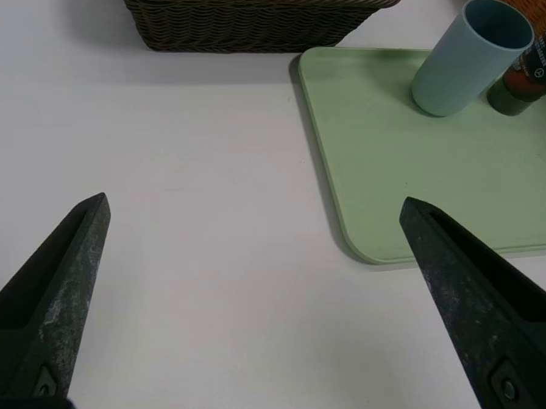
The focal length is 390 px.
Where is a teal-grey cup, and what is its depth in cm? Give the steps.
Pixel: (465, 58)
Opposite edges: (444, 33), (492, 83)
Size in the image = sqrt((492 - 444)**2 + (83 - 33)**2) = 69 px
True size ~ 6.9 cm
Distance = focal length * true size / size in the image = 390 * 6.9 / 69 = 39.0 cm
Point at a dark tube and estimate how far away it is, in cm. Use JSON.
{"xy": [545, 58], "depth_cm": 41.4}
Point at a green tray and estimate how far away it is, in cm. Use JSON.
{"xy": [447, 180], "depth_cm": 41.2}
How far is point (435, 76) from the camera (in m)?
0.416
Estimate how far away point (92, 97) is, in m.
0.400
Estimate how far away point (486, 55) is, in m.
0.363
